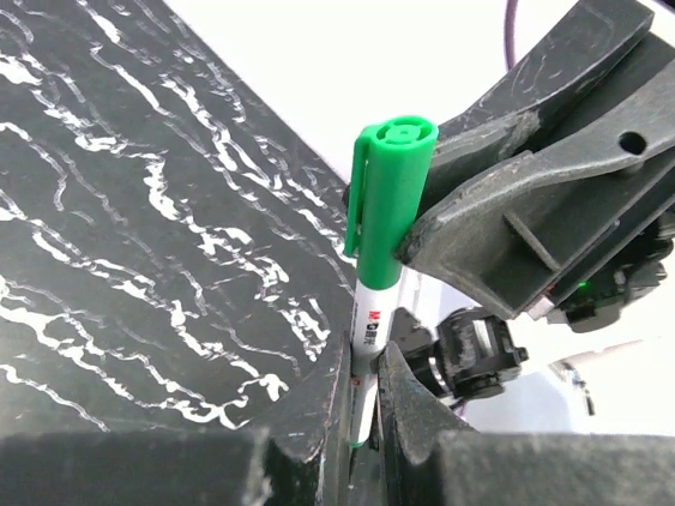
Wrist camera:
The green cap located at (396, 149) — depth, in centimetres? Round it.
9 centimetres
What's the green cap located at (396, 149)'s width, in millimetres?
15 millimetres
